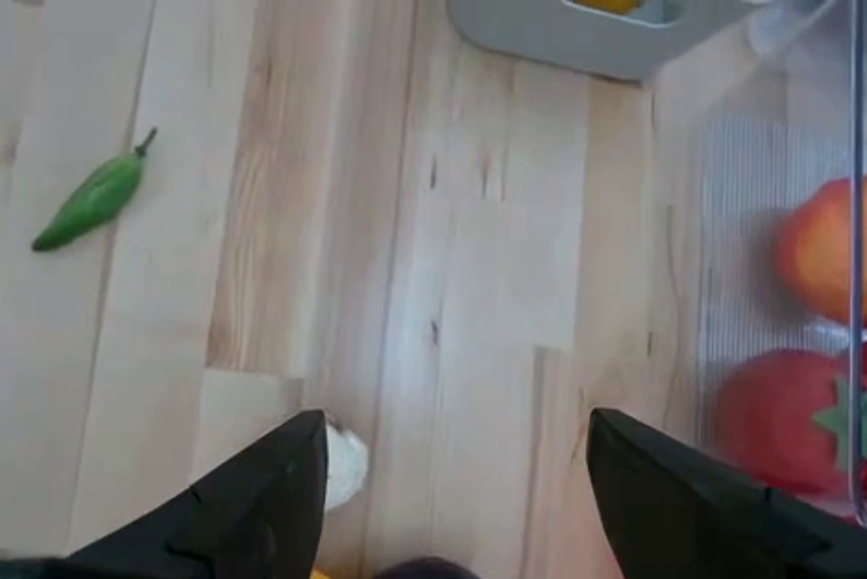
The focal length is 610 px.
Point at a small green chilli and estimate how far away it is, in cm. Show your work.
Pixel: (97, 200)
Endpoints: (48, 251), (147, 152)
Size in the image = √((147 − 48)² + (251 − 152)²) = 140 px
Physical size ≈ 5.8 cm
Depth = focal length × physical size / size in the image = 610 × 5.8 / 140 = 25.3 cm
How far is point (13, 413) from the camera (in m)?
0.238
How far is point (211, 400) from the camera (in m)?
0.258
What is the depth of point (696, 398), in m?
0.319
